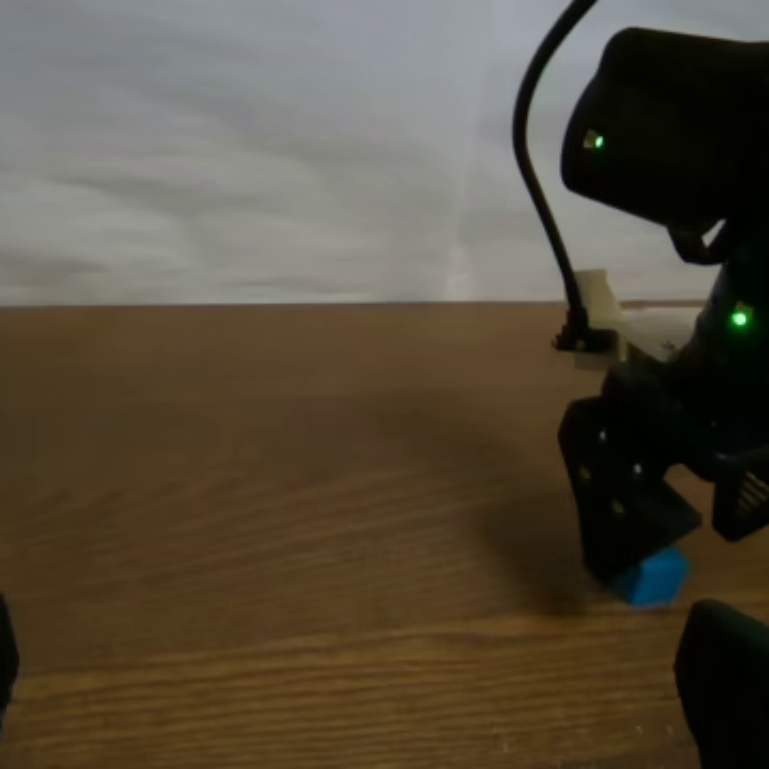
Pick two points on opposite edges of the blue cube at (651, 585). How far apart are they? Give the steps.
Physical span ≈ 3.5 cm
Endpoints: (629, 603), (684, 559)
Span in the image = sqrt((684 - 629)^2 + (603 - 559)^2) = 70 px
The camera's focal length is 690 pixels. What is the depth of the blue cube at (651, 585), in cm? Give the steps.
Distance from the camera = focal length * physical span / span in the image = 690 * 3.5 / 70 = 34.5 cm
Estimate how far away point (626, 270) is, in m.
0.698
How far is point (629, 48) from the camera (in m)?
0.232
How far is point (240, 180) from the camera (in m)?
0.576
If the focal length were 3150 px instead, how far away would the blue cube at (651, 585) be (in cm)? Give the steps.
Distance from the camera = focal length * physical span / span in the image = 3150 * 3.5 / 70 = 157.5 cm
